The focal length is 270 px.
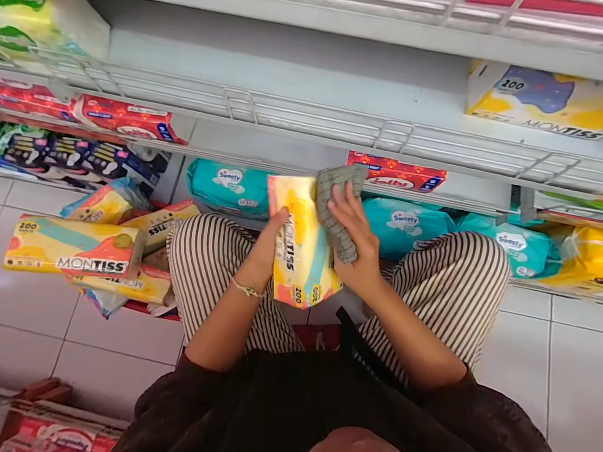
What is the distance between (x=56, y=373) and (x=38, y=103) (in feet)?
2.876

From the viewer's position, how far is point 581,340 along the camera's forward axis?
3.451 ft

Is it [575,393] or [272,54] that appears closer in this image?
[272,54]

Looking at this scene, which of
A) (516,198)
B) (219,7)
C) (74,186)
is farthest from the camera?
(74,186)

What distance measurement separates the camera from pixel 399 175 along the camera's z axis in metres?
0.513

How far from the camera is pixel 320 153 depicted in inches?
24.79

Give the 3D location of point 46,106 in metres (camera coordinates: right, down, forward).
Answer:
(-0.526, -0.246, 0.553)

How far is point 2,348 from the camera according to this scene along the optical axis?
110.2cm

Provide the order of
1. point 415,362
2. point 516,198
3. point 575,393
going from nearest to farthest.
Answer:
point 415,362, point 516,198, point 575,393

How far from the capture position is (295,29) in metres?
0.480

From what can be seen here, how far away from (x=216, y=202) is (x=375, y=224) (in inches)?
16.22

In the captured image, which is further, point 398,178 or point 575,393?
point 575,393

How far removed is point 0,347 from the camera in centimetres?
109.3

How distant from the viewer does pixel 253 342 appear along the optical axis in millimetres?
478

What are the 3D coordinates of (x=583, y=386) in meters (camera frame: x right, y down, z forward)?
(1.077, 0.614, 1.025)

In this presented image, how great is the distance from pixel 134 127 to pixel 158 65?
154mm

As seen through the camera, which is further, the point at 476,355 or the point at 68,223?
the point at 68,223

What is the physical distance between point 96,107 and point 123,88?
17.8cm

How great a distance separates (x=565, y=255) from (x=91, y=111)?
3.552 feet

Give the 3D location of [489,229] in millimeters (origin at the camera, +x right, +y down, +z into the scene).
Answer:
(440, 8, 629)

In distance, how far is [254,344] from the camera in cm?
47.8

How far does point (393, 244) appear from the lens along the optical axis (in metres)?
0.652

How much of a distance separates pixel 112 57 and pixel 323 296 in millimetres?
523
